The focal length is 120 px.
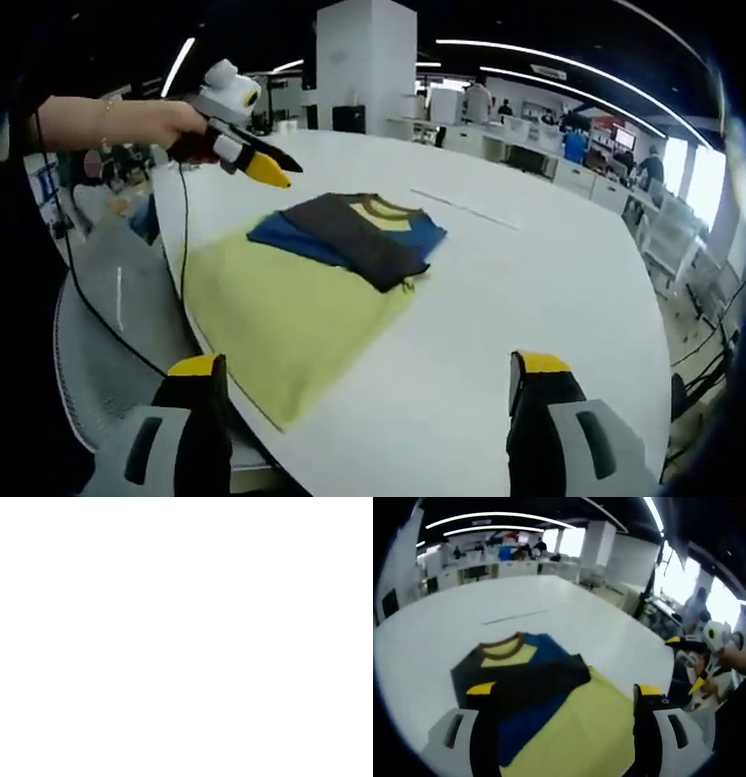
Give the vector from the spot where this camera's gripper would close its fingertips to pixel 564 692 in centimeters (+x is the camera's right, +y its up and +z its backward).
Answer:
(0.2, -7.5, -11.8)

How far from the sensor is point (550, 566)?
2.43m

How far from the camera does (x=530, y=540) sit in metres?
4.63

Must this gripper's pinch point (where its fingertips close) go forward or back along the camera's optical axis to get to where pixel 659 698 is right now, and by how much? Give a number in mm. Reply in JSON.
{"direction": "back", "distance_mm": 65}

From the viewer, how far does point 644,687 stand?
7.8 centimetres

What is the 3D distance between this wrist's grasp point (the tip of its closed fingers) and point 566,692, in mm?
142

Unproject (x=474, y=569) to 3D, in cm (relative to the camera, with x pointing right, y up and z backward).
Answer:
(-209.6, 150.4, -202.3)

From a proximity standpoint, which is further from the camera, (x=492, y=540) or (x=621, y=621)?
(x=492, y=540)

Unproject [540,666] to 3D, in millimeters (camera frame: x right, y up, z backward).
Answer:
(-59, -78, -284)

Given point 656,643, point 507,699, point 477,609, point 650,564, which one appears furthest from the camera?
point 650,564

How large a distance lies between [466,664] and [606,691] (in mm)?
347

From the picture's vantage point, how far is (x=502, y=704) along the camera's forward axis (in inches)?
7.32

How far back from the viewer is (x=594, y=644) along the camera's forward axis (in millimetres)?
404

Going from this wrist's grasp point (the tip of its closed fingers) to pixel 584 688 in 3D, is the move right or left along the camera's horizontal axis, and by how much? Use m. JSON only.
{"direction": "right", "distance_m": 0.048}

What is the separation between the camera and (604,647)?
1.318 feet

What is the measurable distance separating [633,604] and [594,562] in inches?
101.71

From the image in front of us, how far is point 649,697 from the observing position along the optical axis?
6.4 cm

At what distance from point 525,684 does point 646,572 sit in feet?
16.31

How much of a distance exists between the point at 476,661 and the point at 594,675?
301 mm

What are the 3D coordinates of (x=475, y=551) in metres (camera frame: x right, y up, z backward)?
(-1.488, 1.366, -1.305)

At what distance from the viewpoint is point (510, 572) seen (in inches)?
75.07

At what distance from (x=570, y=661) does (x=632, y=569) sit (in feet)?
16.29

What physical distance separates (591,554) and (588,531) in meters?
0.96

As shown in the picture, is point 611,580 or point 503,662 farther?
point 611,580

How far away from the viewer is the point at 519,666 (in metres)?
0.27

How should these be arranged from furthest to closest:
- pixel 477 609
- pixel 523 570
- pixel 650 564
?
pixel 650 564 > pixel 523 570 > pixel 477 609

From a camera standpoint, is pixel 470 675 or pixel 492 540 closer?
pixel 470 675
